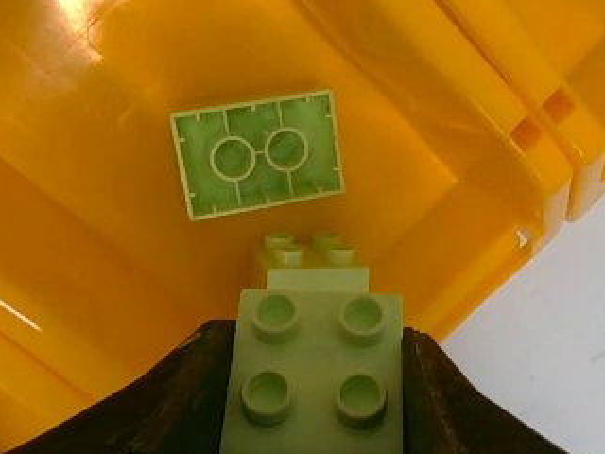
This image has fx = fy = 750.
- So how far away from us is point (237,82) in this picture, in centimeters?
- approximately 23.7 cm
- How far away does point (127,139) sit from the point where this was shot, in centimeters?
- approximately 23.4 cm
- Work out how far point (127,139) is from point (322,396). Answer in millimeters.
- approximately 130 mm
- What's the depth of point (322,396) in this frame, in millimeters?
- approximately 133 mm
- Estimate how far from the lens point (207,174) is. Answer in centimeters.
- approximately 21.9 cm
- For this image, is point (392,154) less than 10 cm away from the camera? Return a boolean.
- false
